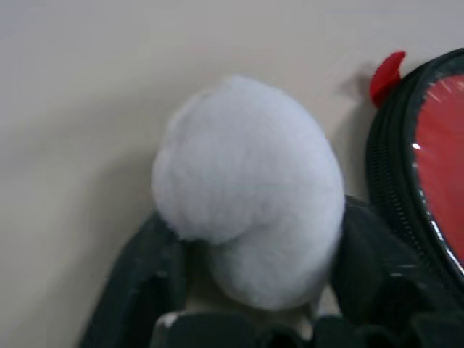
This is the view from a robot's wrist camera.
the fluffy white charm observed depth: 65 millimeters.
width of the fluffy white charm in scene: 57 millimeters.
